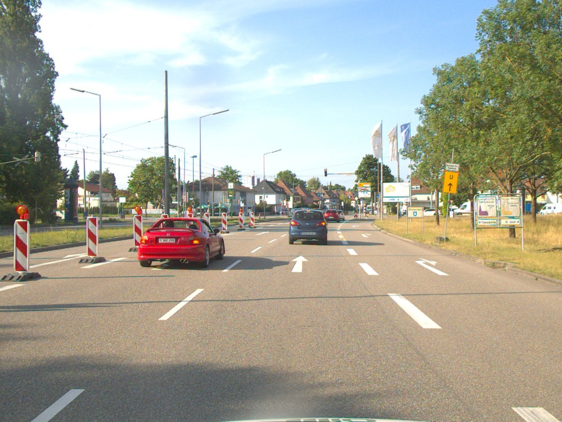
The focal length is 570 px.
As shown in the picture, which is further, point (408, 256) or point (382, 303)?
point (408, 256)

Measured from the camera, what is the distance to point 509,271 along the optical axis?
47.4ft

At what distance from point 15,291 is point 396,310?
6.83 meters

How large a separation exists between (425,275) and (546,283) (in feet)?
8.57

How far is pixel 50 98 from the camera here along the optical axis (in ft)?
229

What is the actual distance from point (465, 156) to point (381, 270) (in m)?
13.6

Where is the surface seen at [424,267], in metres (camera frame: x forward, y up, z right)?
(15.19, -1.46, 3.89)

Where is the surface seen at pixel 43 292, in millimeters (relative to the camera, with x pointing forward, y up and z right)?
(10323, -1397, -4248)

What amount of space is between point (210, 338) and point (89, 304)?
314cm

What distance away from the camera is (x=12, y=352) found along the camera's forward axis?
20.0 ft

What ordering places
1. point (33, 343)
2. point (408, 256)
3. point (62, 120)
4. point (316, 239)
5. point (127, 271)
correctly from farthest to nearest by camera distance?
point (62, 120) → point (316, 239) → point (408, 256) → point (127, 271) → point (33, 343)

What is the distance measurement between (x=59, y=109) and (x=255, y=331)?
7440 centimetres

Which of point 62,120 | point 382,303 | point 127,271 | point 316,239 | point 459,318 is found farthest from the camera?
point 62,120

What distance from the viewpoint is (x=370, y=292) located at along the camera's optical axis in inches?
412

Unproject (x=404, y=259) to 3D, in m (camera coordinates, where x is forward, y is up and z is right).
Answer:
(17.51, -1.44, 3.83)

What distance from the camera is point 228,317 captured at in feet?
26.6

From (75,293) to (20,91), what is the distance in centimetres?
7025

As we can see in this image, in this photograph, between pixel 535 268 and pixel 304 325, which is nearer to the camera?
pixel 304 325

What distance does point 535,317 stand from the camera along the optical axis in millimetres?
8272

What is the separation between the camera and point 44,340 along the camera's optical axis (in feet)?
21.8

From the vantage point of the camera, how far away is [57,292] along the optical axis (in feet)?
34.0

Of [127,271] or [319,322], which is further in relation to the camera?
[127,271]

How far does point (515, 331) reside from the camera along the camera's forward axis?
718cm
